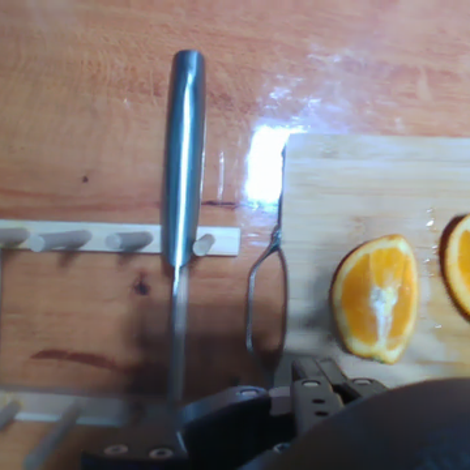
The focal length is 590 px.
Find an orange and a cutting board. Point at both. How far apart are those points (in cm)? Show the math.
Orange: at (376, 276), depth ≈ 36.4 cm
Cutting board: at (372, 187), depth ≈ 39.5 cm
Offset across the image ≈ 5.8 cm
Depth offset = 39.5 - 36.4 = 3.1 cm
Total distance = √(offset across the image² + depth offset²) = √(5.8² + 3.1²) = 6.6 cm
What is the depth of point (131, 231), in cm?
41.6
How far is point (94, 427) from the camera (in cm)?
41.0
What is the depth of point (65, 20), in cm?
42.0
